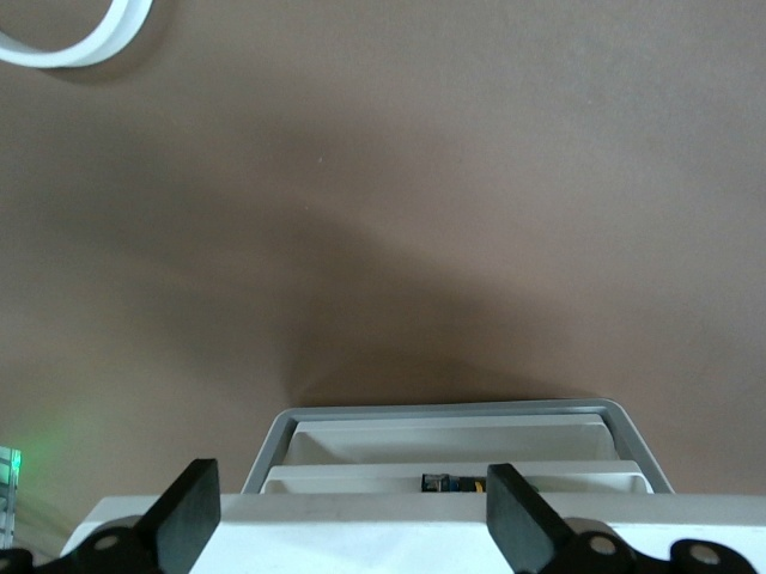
Query: The drawer at column 455, row 437 sideways from the fingers: how far?
Result: 2.5 inches right
Query: how far ahead along the gripper direction is the drawer at column 455, row 437
Result: 7.6 inches
